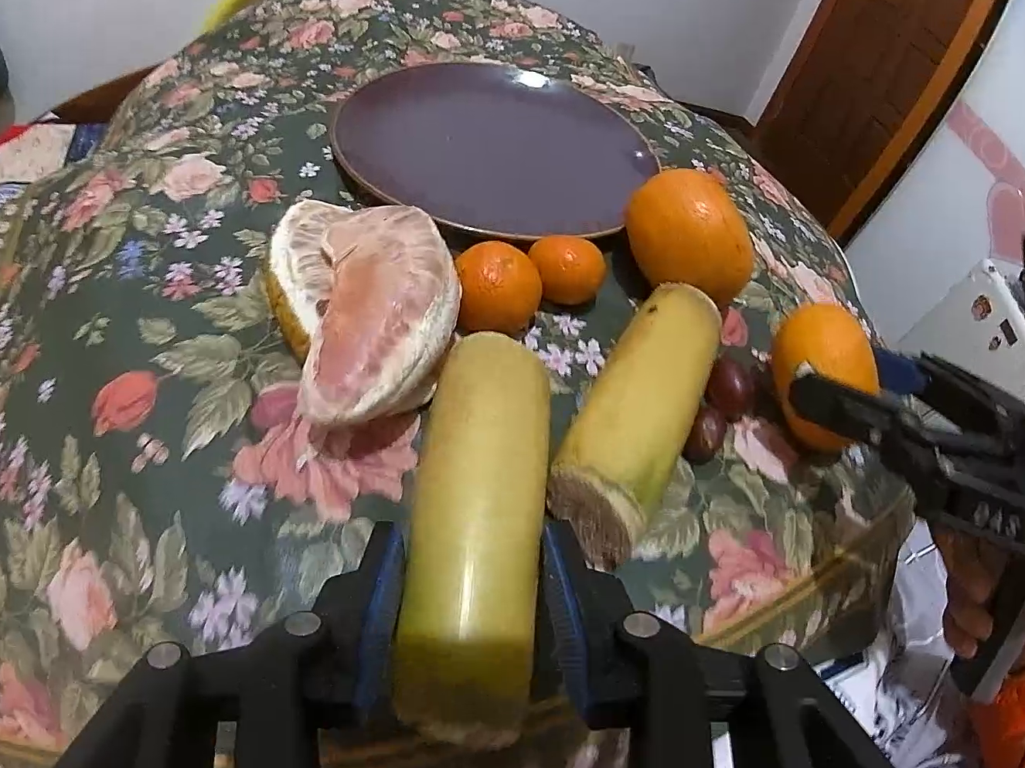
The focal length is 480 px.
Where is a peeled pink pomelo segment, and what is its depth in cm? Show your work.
Pixel: (392, 308)
Opposite edges: (324, 309), (453, 329)
Span in the image = √((453 - 324)² + (329 - 309)²) = 131 px
True span ≈ 4.1 cm
Depth = focal length · true span / span in the image = 480 · 4.1 / 131 = 15.0 cm
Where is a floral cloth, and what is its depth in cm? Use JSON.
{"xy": [117, 479], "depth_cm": 12.1}
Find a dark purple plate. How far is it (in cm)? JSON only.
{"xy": [499, 151], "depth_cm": 24.7}
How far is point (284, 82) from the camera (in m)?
0.353
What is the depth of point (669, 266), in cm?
17.5
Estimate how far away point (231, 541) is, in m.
0.122
